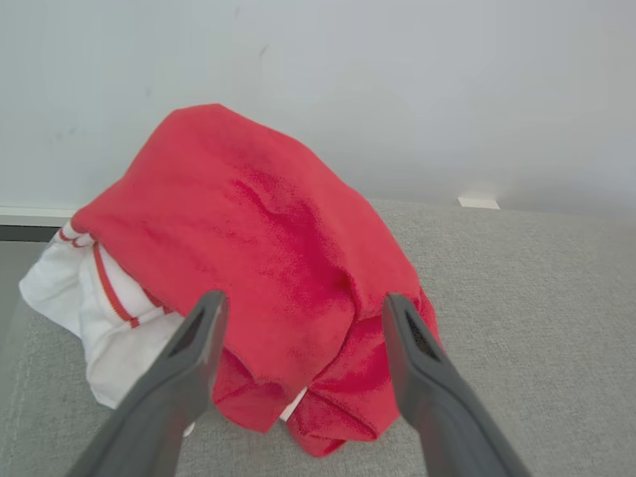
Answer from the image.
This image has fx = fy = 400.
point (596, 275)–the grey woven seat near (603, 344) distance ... 0.078 metres
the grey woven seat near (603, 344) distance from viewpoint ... 0.267 metres
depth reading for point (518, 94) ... 0.490 metres
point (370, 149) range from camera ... 0.534 metres
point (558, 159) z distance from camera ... 0.565 metres
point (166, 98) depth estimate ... 0.452 metres
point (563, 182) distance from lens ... 0.597 metres
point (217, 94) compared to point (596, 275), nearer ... point (596, 275)
